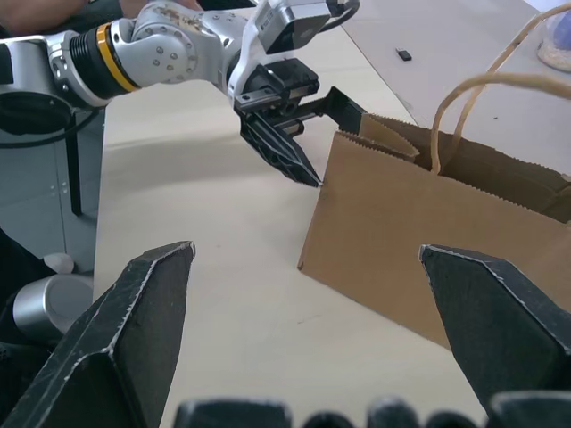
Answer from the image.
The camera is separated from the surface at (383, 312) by 0.293 m.
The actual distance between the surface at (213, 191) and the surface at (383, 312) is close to 0.203 m.
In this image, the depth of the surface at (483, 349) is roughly 0.075 m.
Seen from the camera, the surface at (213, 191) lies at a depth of 0.371 m.
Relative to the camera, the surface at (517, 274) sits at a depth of 0.072 m.
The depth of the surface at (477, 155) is 0.228 m.
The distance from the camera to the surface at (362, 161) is 0.218 m.
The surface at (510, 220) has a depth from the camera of 0.195 m.
